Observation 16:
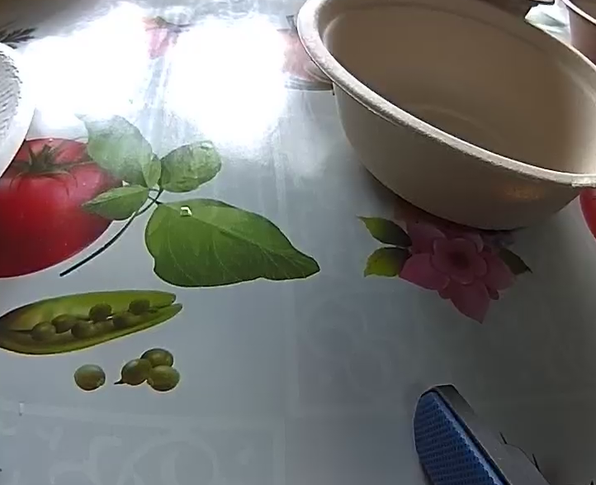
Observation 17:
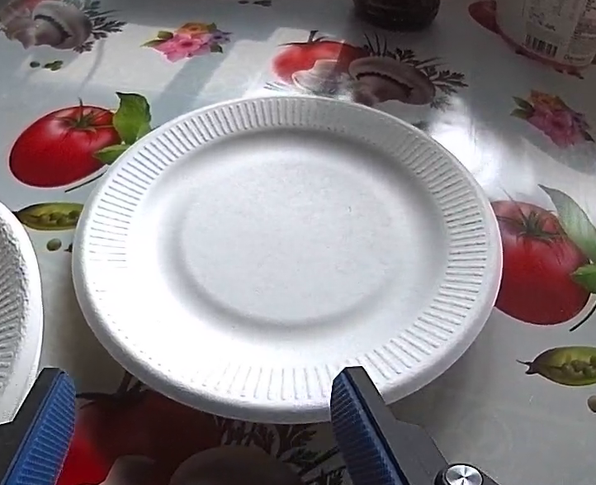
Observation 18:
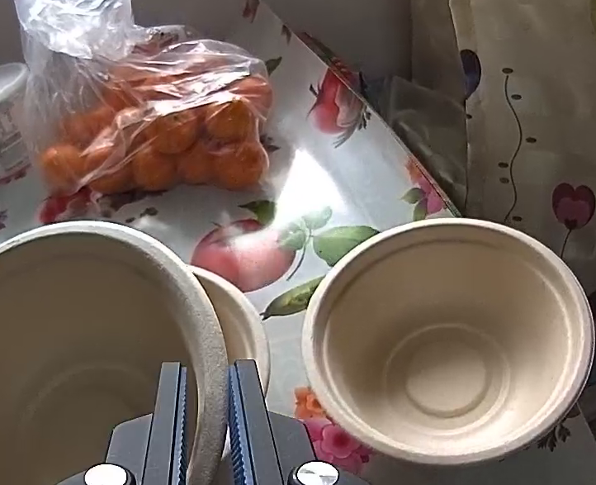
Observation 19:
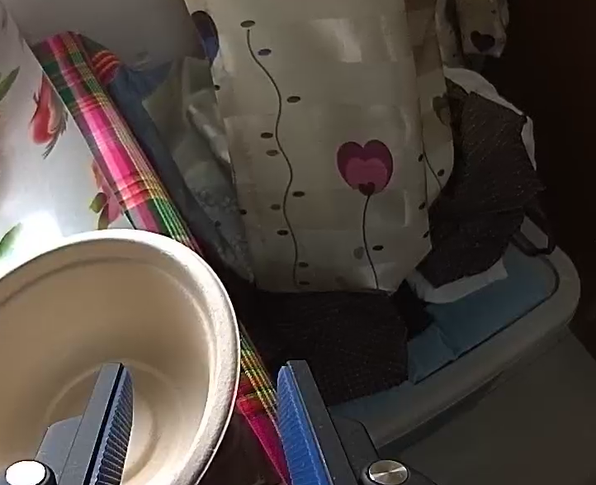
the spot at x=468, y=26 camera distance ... 652 mm
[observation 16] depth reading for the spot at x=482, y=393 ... 125 mm
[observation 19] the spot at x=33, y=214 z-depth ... 275 mm
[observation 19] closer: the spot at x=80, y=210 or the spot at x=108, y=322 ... the spot at x=108, y=322
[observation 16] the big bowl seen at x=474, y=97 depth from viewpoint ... 206 mm
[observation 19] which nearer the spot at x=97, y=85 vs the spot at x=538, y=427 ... the spot at x=97, y=85
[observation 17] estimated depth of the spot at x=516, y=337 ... 192 mm
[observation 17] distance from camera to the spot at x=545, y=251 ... 219 mm
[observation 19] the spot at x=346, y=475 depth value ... 81 mm
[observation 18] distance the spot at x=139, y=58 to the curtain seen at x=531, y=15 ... 321 mm
